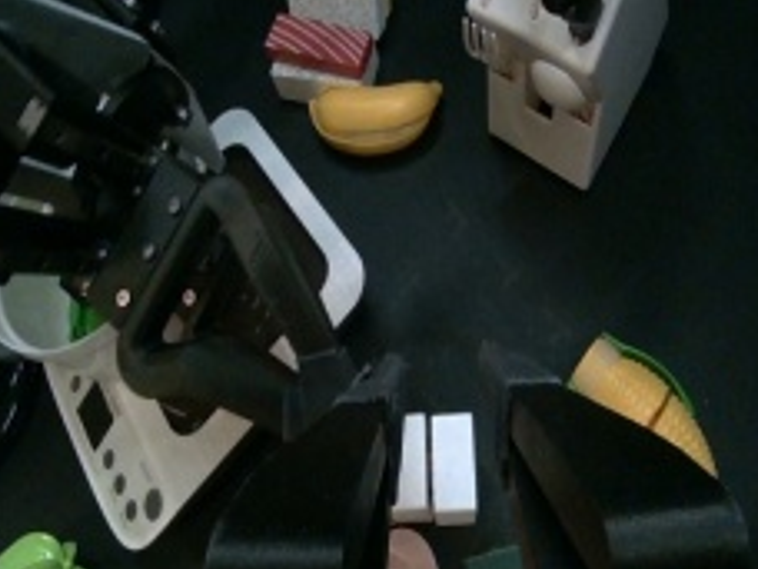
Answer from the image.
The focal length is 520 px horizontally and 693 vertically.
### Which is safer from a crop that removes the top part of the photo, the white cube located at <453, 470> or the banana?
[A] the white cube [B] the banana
A

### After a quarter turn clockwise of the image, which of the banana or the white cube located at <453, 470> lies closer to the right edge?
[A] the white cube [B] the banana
B

